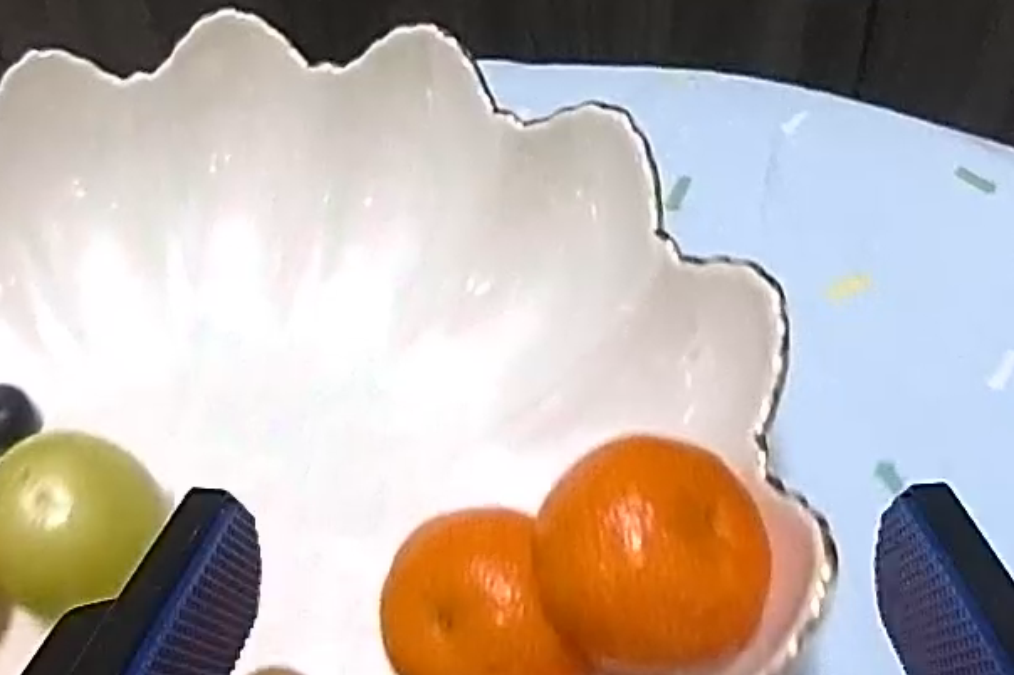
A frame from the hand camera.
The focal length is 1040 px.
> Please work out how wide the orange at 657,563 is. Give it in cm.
4.2cm
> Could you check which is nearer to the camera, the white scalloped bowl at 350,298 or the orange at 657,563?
The orange, it seems.
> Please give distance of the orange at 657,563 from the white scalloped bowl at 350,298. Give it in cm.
Looks like 13.8cm.
